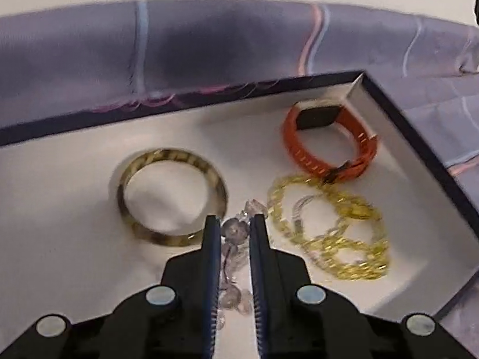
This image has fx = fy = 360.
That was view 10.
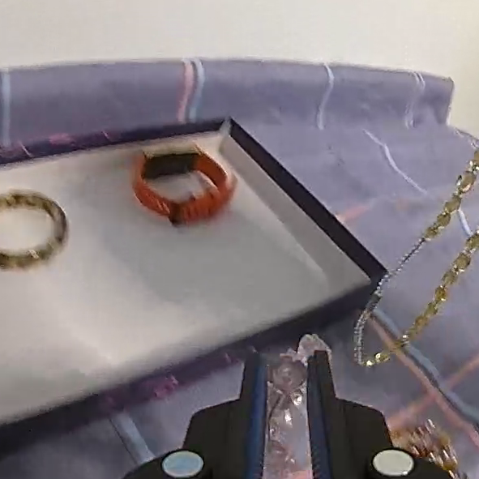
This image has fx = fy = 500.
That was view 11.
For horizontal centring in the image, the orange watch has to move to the right.
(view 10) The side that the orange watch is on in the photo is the right.
